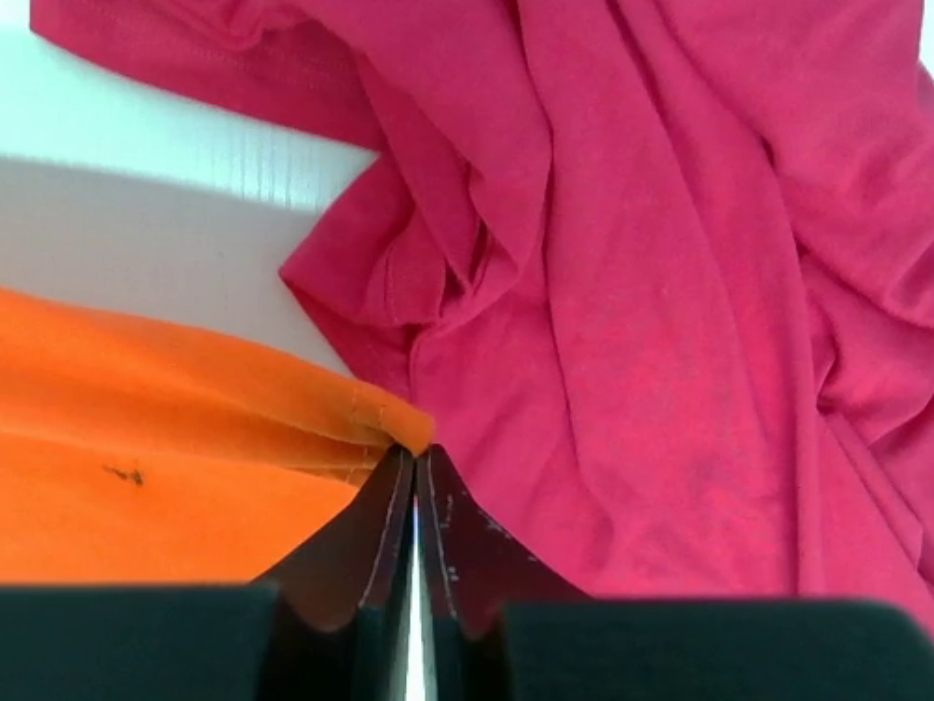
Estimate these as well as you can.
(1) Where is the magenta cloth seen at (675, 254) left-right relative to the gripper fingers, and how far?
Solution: Right: 7.9 cm
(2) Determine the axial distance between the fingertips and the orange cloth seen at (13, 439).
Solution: 5.0 cm
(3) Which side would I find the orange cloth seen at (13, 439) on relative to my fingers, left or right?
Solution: Left
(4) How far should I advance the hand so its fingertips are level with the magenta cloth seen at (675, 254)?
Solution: 8.6 cm
